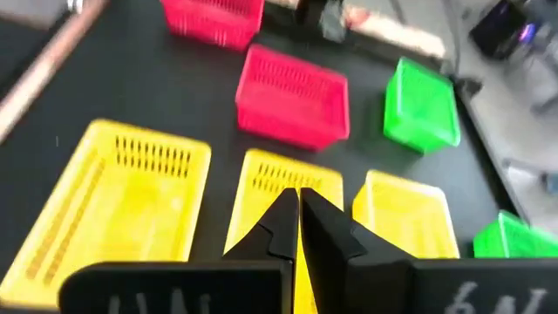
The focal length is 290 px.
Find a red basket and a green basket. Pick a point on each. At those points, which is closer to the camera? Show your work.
Red basket: at (221, 22), depth ≈ 43.6 cm
Green basket: at (427, 90), depth ≈ 53.1 cm
Comparison: 43.6 < 53.1
Closer: red basket
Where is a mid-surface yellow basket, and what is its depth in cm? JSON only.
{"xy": [272, 173], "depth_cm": 32.5}
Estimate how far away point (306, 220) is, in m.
0.092
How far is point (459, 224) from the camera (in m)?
0.426
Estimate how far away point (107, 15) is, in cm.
41.9
